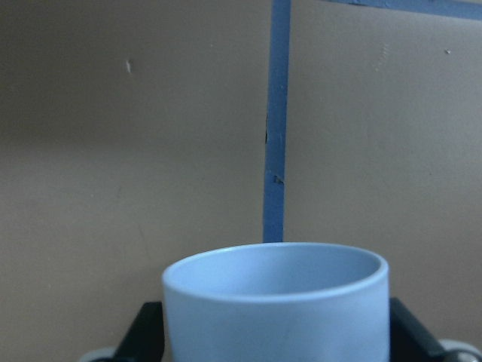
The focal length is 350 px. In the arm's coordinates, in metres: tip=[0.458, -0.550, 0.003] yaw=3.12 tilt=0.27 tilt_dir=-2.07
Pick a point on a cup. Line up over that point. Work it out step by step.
Cup: pixel (276, 302)
Where the gripper would land: (268, 308)
Gap right in the image ≈ -0.008 m (as if seen from straight overhead; perspective puts the point's pixel right of the landing spot)
Gap up in the image ≈ 0.014 m
Image right, in the arm's axes = (cos(yaw), sin(yaw)) = (cos(3.12), sin(3.12)) = (-1.000, 0.022)
Image up, in the arm's axes = (-sin(yaw), cos(yaw)) = (-0.022, -1.000)
Move = gap right · image right + gap up · image up = -0.008 · (-1.000, 0.022) + 0.014 · (-0.022, -1.000) = (0.008, -0.014) m
New position = tip + move = (0.458, -0.550) + (0.008, -0.014) = (0.466, -0.564) m
Length of the move = √(0.008² + (-0.014)²) = 0.016 m
Lined up already (within 0.02 m)? 0.016 < 0.02, so yes
